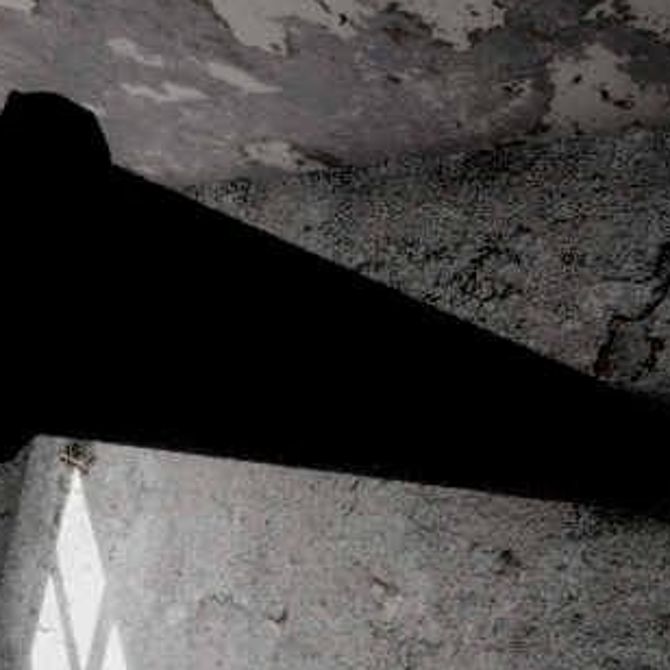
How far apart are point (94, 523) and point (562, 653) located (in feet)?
16.0

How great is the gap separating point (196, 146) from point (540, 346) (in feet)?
10.9

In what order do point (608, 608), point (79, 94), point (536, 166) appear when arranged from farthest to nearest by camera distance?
point (79, 94) > point (536, 166) > point (608, 608)

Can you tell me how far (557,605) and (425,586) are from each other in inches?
32.7

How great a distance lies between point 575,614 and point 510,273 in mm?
1966

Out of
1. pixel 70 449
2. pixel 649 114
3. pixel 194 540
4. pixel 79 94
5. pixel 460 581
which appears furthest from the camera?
pixel 70 449

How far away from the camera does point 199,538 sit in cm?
569

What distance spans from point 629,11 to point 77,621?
264 inches

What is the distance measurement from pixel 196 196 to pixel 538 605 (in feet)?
16.0

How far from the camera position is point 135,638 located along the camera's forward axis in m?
5.96

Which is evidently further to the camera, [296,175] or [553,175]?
[296,175]

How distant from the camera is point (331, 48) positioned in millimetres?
3785

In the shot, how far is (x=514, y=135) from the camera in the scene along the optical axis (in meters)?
4.36

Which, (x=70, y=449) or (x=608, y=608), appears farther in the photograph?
(x=70, y=449)

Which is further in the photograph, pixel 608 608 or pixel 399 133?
pixel 399 133

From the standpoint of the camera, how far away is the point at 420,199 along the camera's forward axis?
492 centimetres

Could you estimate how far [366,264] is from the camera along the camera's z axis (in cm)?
513

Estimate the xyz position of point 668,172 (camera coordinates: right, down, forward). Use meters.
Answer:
(1.74, -0.84, 3.82)

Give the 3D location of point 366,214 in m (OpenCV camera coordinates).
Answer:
(0.22, -0.88, 5.24)

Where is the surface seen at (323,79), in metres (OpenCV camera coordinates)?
(-0.08, -1.47, 4.15)

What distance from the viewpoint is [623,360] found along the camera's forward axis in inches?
147

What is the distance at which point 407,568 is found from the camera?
429 centimetres

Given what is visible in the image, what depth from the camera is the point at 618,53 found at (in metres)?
3.30
